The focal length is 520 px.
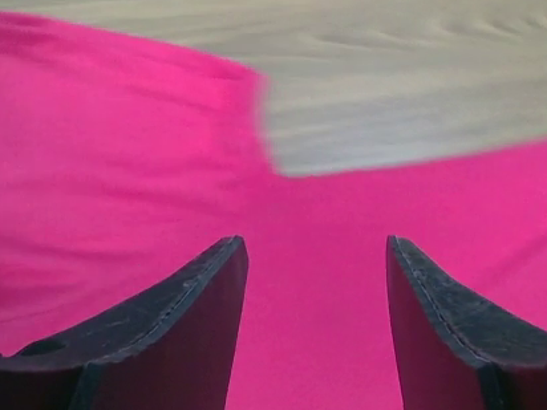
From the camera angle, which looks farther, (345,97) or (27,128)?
(345,97)

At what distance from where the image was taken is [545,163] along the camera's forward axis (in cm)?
34.3

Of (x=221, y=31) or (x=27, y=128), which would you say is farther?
(x=221, y=31)

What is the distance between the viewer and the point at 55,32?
29.7 centimetres

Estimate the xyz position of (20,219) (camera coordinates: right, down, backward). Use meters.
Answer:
(-0.133, 0.007, -0.291)

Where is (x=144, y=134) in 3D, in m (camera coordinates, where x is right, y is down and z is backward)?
(-0.072, -0.040, -0.303)

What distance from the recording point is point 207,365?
0.344 ft

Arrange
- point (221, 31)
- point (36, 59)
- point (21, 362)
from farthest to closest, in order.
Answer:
point (221, 31)
point (36, 59)
point (21, 362)

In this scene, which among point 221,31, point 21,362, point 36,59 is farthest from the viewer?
point 221,31

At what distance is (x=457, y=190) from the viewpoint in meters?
0.331

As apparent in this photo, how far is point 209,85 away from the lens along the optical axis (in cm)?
30.7

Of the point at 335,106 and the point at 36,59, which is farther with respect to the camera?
the point at 335,106

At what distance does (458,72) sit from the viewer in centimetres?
34.0

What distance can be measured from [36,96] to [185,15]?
0.096 m

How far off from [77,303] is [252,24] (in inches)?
7.48

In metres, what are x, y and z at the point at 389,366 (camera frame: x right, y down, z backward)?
(0.071, 0.098, -0.312)

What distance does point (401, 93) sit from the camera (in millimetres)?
333

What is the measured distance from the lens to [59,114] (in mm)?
295

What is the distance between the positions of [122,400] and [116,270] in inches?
9.40

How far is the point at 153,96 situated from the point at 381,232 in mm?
157

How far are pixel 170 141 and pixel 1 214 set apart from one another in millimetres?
94

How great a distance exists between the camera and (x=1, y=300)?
283 mm

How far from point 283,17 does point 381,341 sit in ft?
0.690
